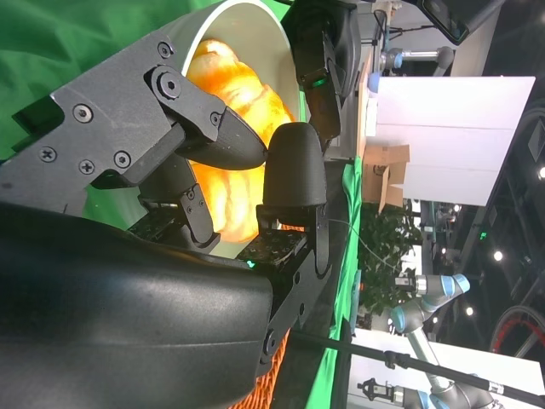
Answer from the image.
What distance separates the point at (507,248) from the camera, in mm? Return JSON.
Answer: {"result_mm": 4510}
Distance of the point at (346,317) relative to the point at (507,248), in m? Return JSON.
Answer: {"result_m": 4.316}
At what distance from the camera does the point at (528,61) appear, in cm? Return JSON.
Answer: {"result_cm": 372.0}
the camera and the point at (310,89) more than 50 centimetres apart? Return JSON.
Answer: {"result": false}
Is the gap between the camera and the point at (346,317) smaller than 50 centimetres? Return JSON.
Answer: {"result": false}
